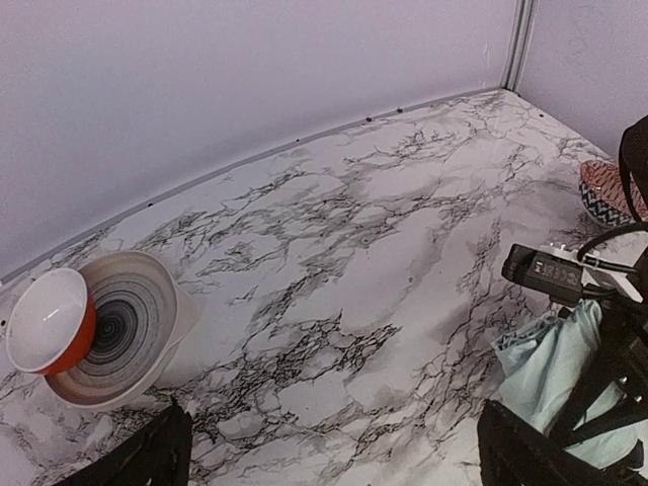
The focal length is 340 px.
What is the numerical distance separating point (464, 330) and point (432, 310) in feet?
0.120

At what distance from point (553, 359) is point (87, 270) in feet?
1.539

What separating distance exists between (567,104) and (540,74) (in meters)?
0.095

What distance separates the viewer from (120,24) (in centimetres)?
29.1

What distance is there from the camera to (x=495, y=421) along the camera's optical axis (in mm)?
80

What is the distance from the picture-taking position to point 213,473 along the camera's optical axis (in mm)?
226

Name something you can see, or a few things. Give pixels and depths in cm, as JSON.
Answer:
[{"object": "grey ringed plate", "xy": [132, 319], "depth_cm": 31.0}]

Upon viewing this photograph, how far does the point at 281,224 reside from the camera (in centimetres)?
39.8

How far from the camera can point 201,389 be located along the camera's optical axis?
0.899ft

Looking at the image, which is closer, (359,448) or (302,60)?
(359,448)

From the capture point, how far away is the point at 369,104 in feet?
1.847

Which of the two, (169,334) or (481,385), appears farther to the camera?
(169,334)

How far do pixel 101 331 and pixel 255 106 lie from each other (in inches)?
14.37

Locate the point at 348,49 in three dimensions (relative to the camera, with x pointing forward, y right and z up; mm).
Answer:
(468, 28, 312)

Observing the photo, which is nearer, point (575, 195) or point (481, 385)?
point (481, 385)

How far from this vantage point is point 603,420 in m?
0.152

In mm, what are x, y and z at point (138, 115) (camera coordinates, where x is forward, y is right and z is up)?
(382, -256, 178)

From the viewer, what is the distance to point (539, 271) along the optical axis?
179 millimetres
